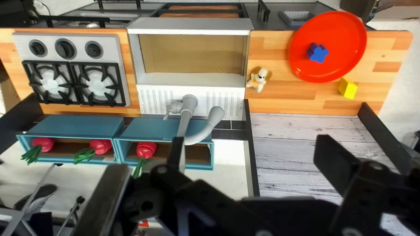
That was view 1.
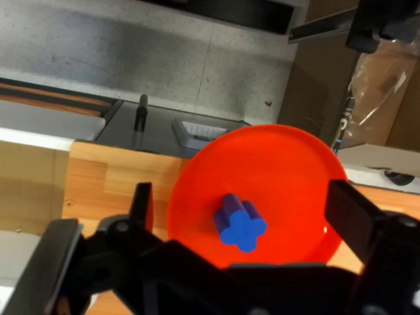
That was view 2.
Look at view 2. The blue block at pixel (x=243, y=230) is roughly 5.0 centimetres across.
